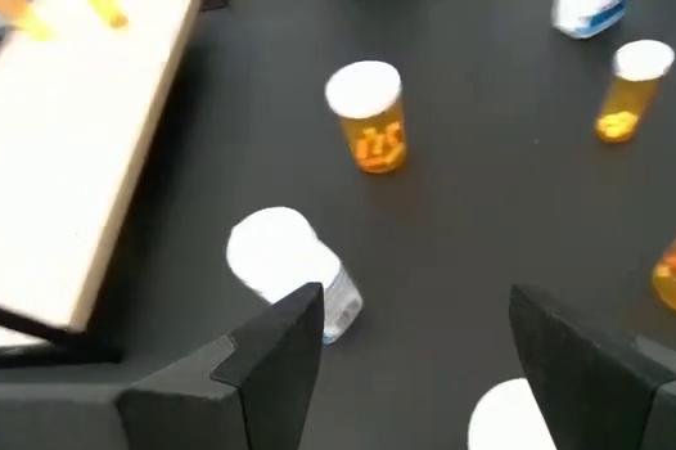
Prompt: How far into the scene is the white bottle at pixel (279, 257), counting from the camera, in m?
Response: 0.190m

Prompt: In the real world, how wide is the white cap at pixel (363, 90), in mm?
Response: 47mm

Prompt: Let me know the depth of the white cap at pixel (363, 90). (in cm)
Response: 26.1cm

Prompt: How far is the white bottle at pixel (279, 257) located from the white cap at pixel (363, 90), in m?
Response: 0.128m

